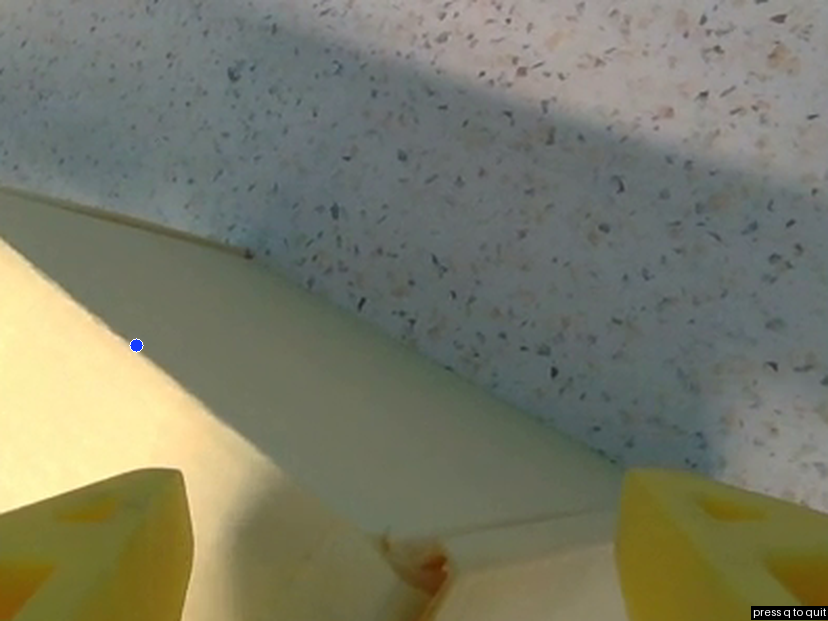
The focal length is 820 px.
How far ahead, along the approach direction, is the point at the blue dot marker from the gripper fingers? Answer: 3.1 cm
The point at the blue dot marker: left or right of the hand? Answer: Left
